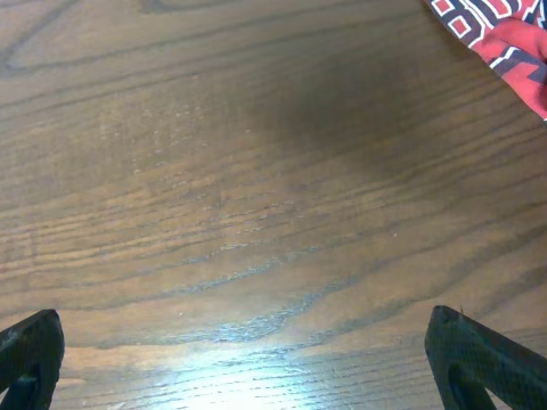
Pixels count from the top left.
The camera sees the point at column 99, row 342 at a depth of 238 mm.
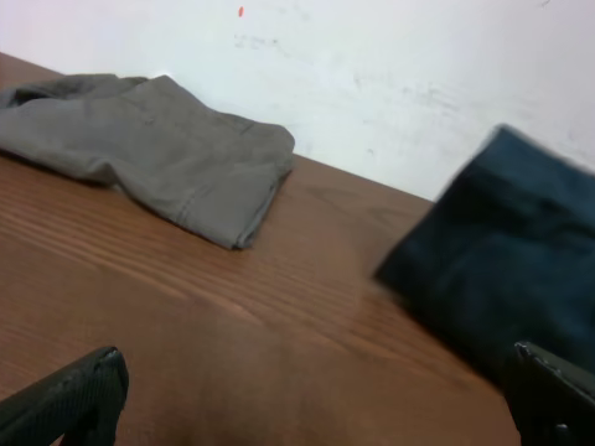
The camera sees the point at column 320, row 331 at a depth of 331 mm.
